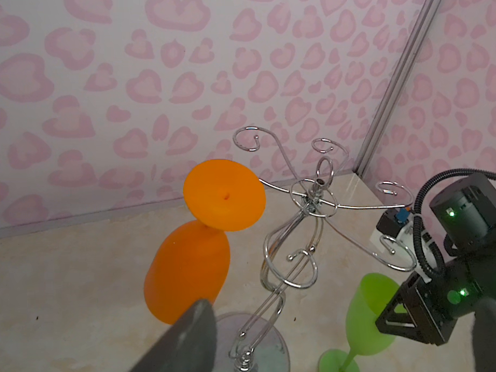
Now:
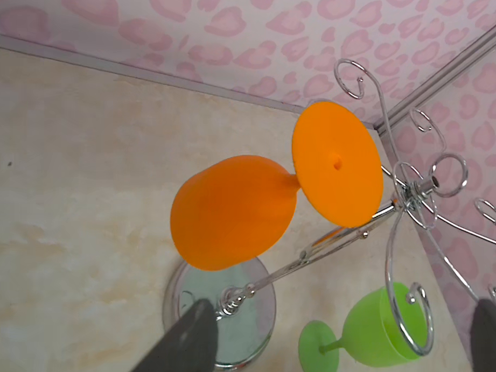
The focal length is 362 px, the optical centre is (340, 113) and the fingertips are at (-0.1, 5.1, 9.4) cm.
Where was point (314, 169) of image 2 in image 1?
[208, 206]
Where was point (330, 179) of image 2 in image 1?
[223, 208]
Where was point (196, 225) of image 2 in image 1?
[163, 287]
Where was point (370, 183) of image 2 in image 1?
[255, 200]
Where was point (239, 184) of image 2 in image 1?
[178, 244]
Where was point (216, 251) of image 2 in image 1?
[182, 298]
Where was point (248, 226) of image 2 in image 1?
[190, 269]
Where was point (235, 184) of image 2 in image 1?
[175, 245]
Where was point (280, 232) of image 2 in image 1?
[225, 267]
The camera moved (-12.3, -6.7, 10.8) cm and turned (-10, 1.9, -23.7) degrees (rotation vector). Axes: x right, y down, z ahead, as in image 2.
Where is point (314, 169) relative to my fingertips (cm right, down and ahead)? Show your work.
In image 1: (208, 206)
Lens distortion: small
Corrected for the turn = (208, 206) rotated by (10, -1.9, 23.7) degrees = (183, 81)
Parallax in x = 183 − 314 = -131 px
Pixels from centre = 183 − 340 = -157 px
Depth = (focal length × move right − pixels from centre × move ahead) / parallax = (362 × (-12.3) − (-157) × 10.8) / (-131) = (-4452.6 − (-1695.6)) / (-131) = -2757 / (-131) = 21.0 cm
Right of the camera ≈ -1.5 cm
Down from the camera ≈ 3.0 cm
Offset = (right, down, depth) − fingertips = (-1.5, 3.0, 21.0) − (-0.1, 5.1, 9.4) = (-1.4, -2.1, 11.6) cm
Would the fingertips close on that exact spot? no
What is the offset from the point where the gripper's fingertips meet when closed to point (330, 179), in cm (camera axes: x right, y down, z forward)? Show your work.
In image 1: (223, 208)
Lens distortion: small
Corrected for the turn = (223, 208) rotated by (10, -1.9, 23.7) degrees = (197, 89)
Parallax in x = 197 − 330 = -133 px
Pixels from centre = 197 − 340 = -143 px
Depth = (focal length × move right − pixels from centre × move ahead) / parallax = (362 × (-12.3) − (-143) × 10.8) / (-133) = (-4452.6 − (-1544.4)) / (-133) = -2908.2 / (-133) = 21.9 cm
Right of the camera ≈ -0.6 cm
Down from the camera ≈ 3.7 cm
Offset = (right, down, depth) − fingertips = (-0.6, 3.7, 21.9) − (-0.1, 5.1, 9.4) = (-0.5, -1.4, 12.5) cm
Would the fingertips close on that exact spot? no
